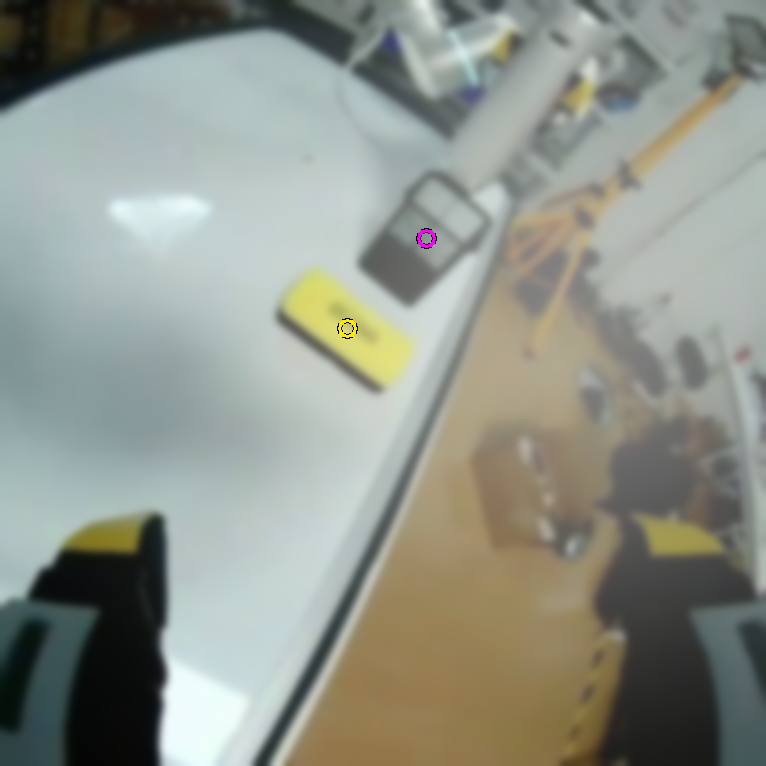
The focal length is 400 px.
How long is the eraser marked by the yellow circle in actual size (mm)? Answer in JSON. {"result_mm": 112}
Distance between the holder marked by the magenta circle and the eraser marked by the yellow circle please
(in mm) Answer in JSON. {"result_mm": 106}
